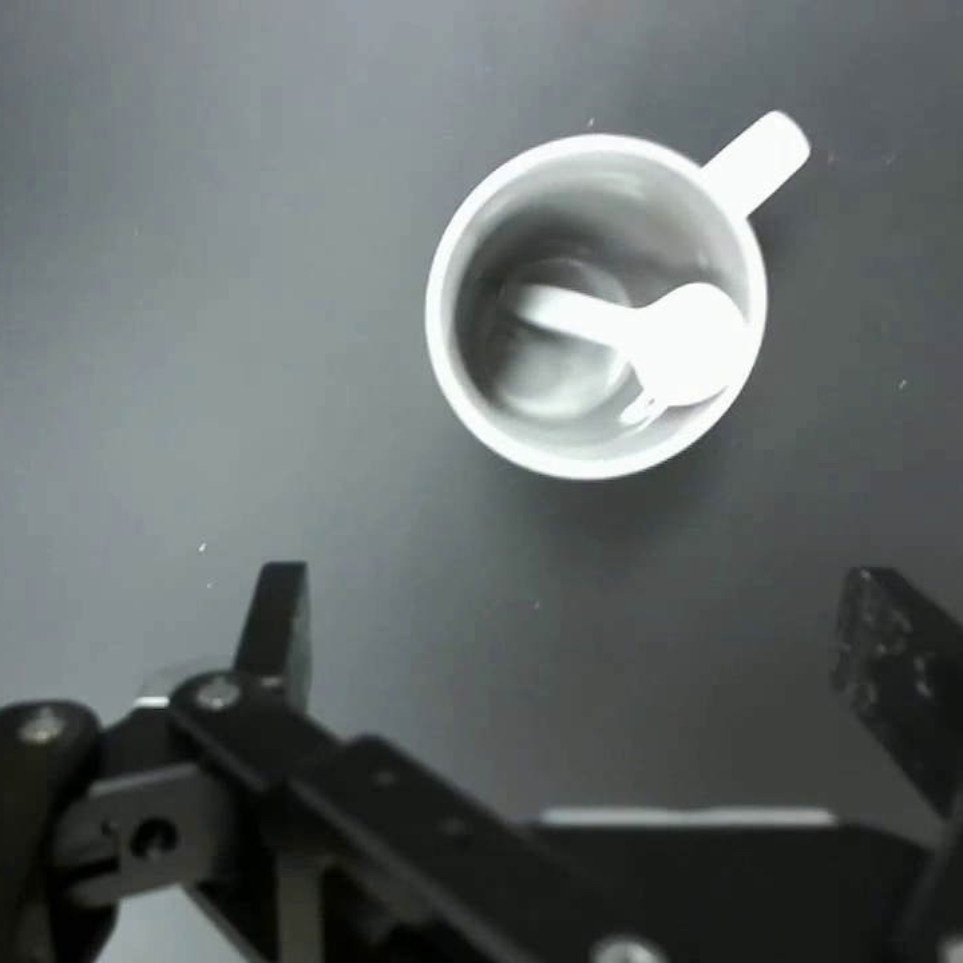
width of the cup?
8.4 cm
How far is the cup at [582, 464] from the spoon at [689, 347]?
4.2 cm
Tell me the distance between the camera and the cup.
25.4 cm
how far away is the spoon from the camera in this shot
25.7 cm
